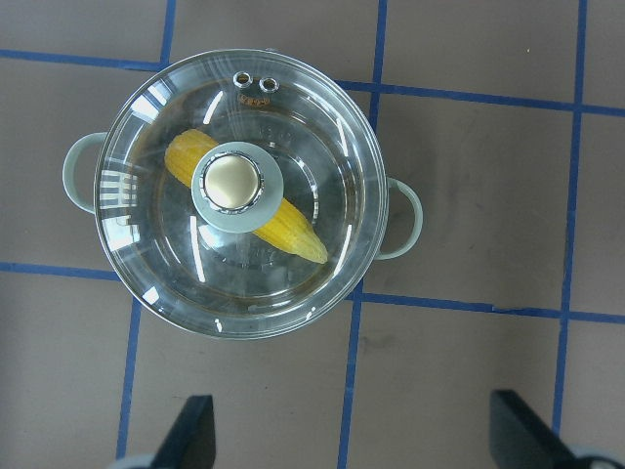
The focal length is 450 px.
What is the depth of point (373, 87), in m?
0.518
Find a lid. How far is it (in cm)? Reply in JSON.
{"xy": [205, 273], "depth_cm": 44.5}
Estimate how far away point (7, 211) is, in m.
0.503
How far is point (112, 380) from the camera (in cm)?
50.0
